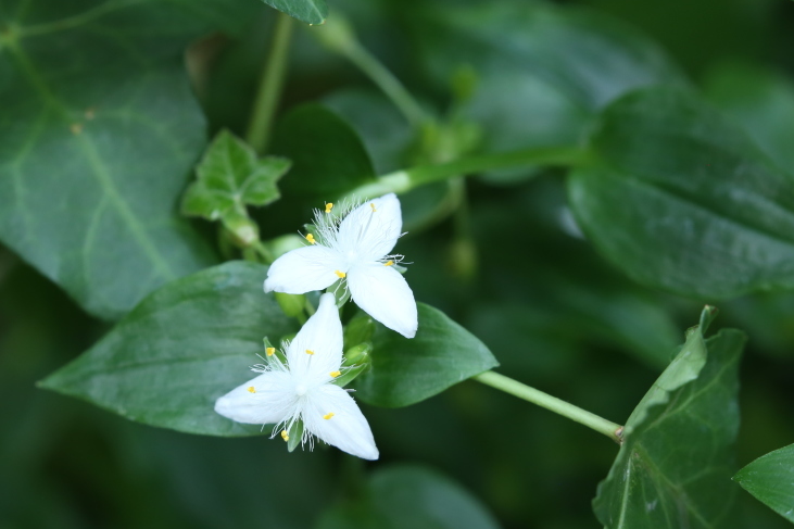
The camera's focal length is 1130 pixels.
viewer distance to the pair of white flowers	11 cm
